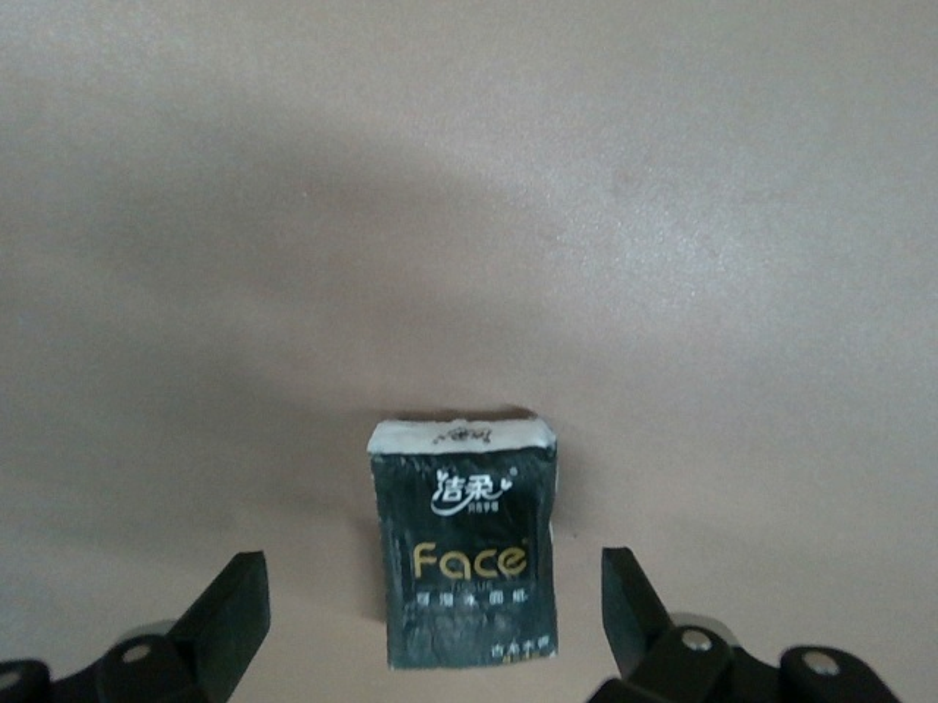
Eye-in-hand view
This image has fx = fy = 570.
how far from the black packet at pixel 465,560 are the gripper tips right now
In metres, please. 0.014 metres
